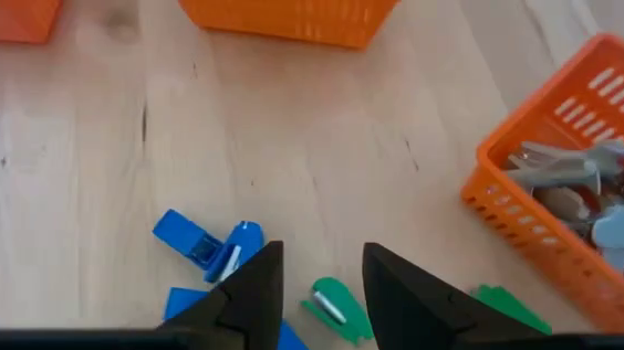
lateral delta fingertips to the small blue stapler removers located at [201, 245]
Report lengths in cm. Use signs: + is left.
6.0

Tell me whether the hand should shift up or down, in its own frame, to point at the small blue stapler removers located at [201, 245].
down

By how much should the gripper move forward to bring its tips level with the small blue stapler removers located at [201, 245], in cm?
7.5

